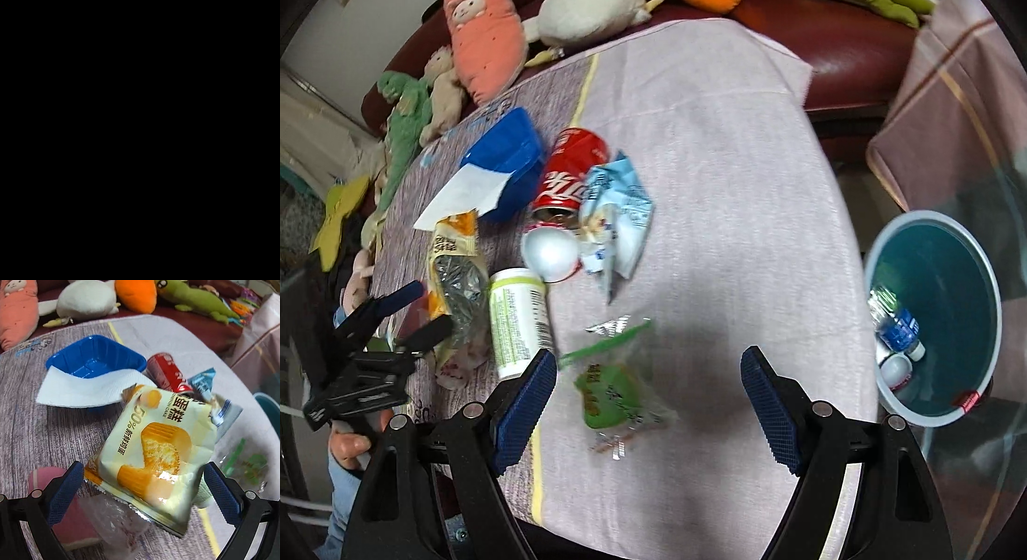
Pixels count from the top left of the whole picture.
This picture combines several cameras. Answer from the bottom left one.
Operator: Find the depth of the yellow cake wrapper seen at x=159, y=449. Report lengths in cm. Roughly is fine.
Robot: Maybe 10 cm.
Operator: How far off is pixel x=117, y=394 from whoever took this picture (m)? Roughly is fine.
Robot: It's roughly 0.16 m from the lens.
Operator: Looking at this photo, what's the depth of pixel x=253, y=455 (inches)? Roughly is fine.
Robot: The camera is 7 in from pixel x=253, y=455.
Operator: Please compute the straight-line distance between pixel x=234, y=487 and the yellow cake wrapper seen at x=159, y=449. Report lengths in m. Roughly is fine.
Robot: About 0.06 m.
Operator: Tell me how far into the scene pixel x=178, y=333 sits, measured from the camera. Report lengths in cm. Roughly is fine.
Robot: 39 cm.
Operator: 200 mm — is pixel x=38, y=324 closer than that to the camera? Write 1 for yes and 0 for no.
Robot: 0
